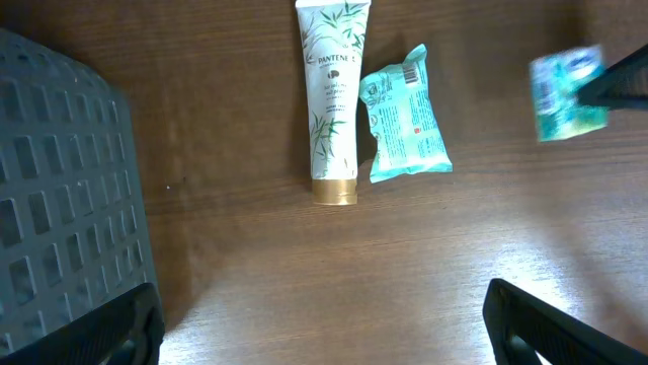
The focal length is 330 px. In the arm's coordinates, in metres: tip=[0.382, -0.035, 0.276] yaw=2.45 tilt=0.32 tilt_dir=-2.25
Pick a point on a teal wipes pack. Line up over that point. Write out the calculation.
Teal wipes pack: pixel (412, 153)
Going straight down, the gripper lands at: (325, 184)
Gap right in the picture: about 0.088 m
Gap up in the picture: about 0.031 m
Picture right, in the arm's axes = (cos(yaw), sin(yaw)) = (cos(2.45), sin(2.45)) = (-0.770, 0.638)
Picture up, in the arm's axes = (-sin(yaw), cos(yaw)) = (-0.638, -0.770)
Move = gap right * picture right + gap up * picture up = 0.088 * (-0.770, 0.638) + 0.031 * (-0.638, -0.770) = (-0.088, 0.032) m
Target = tip + move = (0.382, -0.035) + (-0.088, 0.032) = (0.294, -0.003) m
Distance to move = sqrt((-0.088)^2 + 0.032^2) = 0.094 m
Already lined up (within 0.02 m)? 0.094 >= 0.02, so no
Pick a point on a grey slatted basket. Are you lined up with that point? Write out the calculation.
Grey slatted basket: pixel (75, 244)
Going straight down, the gripper lands at: (325, 184)
Gap right in the picture: about -0.187 m
Gap up in the picture: about -0.035 m
Picture right, in the arm's axes = (cos(yaw), sin(yaw)) = (cos(2.45), sin(2.45)) = (-0.770, 0.638)
Picture up, in the arm's axes = (-sin(yaw), cos(yaw)) = (-0.638, -0.770)
Move = gap right * picture right + gap up * picture up = -0.187 * (-0.770, 0.638) + (-0.035) * (-0.638, -0.770) = (0.166, -0.092) m
Target = tip + move = (0.382, -0.035) + (0.166, -0.092) = (0.548, -0.127) m
Distance to move = sqrt(0.166^2 + (-0.092)^2) = 0.190 m
Lined up (within 0.02 m)? 0.190 >= 0.02, so no
